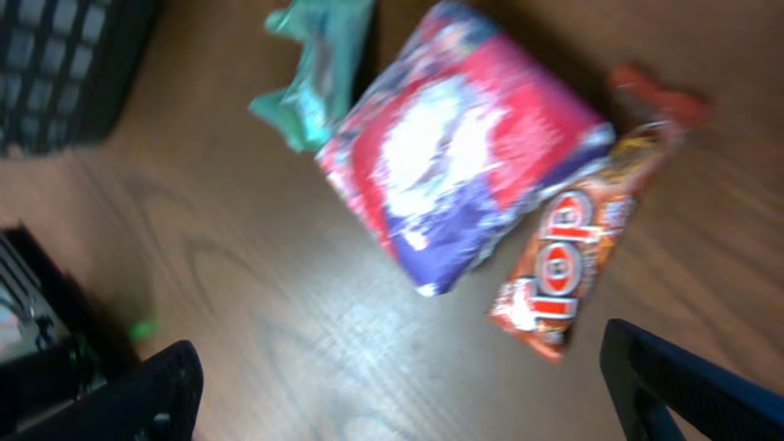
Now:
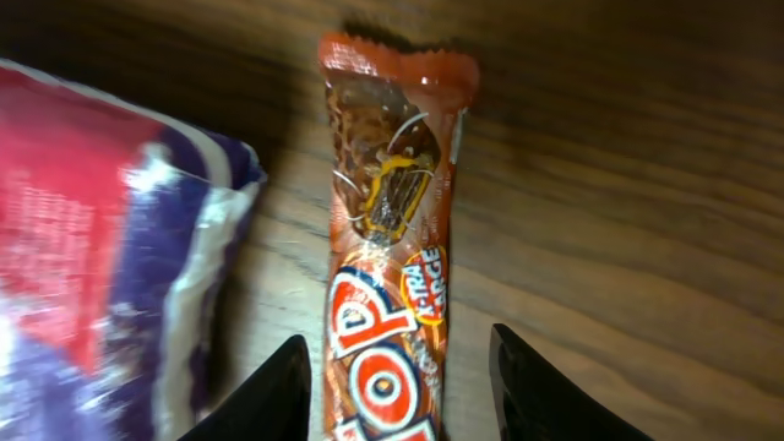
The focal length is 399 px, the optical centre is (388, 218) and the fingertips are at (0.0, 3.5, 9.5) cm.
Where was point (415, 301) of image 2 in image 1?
[603, 224]
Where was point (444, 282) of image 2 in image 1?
[626, 220]
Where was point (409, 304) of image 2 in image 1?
[601, 224]
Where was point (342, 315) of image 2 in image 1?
[562, 213]
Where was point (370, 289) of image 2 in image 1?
[584, 206]
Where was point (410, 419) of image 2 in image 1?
[565, 293]
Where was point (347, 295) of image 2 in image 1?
[570, 204]
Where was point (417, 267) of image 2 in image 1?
[616, 204]
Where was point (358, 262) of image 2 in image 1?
[587, 188]
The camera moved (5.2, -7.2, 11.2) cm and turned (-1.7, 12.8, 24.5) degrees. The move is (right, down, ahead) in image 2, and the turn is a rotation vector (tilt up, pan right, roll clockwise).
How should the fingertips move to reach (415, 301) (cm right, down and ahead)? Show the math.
Same point in image 1: (603, 224)
Lens distortion: small
Without the rotation = (603, 224) rotated by (1.7, -12.8, -24.5) degrees = (484, 148)
Disparity in y = 148 − 301 = -153 px
Pixels from centre = 148 − 218 = -70 px
Depth = (focal length × move down − pixels from centre × move ahead) ÷ disparity = (399 × (-7.2) − (-70) × 11.2) ÷ (-153) = (-2872.8 − (-784)) ÷ (-153) = -2088.8 ÷ (-153) = 13.7 cm
Right of the camera = (x − centre x) × depth ÷ focal length = (415 − 388) × 13.7 ÷ 399 = 0.9 cm
Down from the camera = (y − centre y) × depth ÷ focal length = (301 − 218) × 13.7 ÷ 399 = 2.8 cm
From the fingertips = (right, down, depth) − fingertips = (0.9, 2.8, 13.7) − (0.0, 3.5, 9.5) = (0.9, -0.7, 4.2) cm
Between the fingers? no
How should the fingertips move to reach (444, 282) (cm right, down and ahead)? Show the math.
Same point in image 1: (626, 220)
Lens distortion: small
Without the rotation = (626, 220) rotated by (1.7, -12.8, -24.5) degrees = (500, 137)
Disparity in y = 137 − 282 = -145 px
Pixels from centre = 137 − 218 = -81 px
Depth = (focal length × move down − pixels from centre × move ahead) ÷ disparity = (399 × (-7.2) − (-81) × 11.2) ÷ (-145) = (-2872.8 − (-907.2)) ÷ (-145) = -1965.6 ÷ (-145) = 13.6 cm
Right of the camera = (x − centre x) × depth ÷ focal length = (444 − 388) × 13.6 ÷ 399 = 1.9 cm
Down from the camera = (y − centre y) × depth ÷ focal length = (282 − 218) × 13.6 ÷ 399 = 2.2 cm
From the fingertips = (right, down, depth) − fingertips = (1.9, 2.2, 13.6) − (0.0, 3.5, 9.5) = (1.9, -1.3, 4.1) cm
Between the fingers? no
